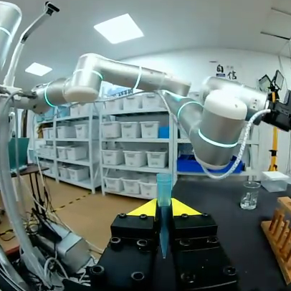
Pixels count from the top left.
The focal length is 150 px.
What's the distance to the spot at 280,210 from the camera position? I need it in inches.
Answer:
It's 8.1 inches away.
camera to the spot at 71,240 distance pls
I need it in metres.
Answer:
Depth: 0.769 metres.
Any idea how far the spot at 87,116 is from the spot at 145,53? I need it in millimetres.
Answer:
I get 1654 millimetres.
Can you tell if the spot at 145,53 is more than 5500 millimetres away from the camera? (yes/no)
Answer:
no
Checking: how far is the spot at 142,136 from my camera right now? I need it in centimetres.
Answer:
Estimated at 218.0 centimetres.
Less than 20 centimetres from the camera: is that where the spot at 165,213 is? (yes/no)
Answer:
yes
